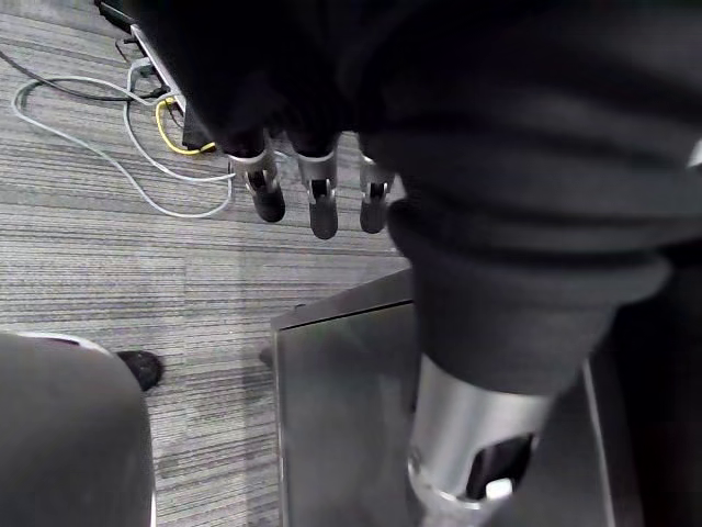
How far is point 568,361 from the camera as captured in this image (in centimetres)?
6.3

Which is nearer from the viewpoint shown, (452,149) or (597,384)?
(452,149)

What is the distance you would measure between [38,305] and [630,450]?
0.695 metres

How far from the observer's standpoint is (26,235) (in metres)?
0.513

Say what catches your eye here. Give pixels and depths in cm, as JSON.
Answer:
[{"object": "floor", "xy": [111, 286], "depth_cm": 54.5}]

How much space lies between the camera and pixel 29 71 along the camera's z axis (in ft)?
1.803

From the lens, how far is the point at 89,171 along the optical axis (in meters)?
0.563

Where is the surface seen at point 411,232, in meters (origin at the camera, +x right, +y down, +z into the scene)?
(0.010, -0.008, 0.066)

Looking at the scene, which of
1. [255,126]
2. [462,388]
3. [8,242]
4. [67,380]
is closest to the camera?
[462,388]

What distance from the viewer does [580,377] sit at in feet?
0.349

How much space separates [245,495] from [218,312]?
1.029 feet

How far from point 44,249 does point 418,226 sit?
2.241 ft

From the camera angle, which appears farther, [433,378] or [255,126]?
[255,126]

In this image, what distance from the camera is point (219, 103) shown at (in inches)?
3.50

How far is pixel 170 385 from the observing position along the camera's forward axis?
21.47 inches

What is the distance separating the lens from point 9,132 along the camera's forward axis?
52.6cm

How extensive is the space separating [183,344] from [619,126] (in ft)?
2.087

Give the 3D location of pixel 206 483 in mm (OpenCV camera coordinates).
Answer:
(-251, 342, 541)
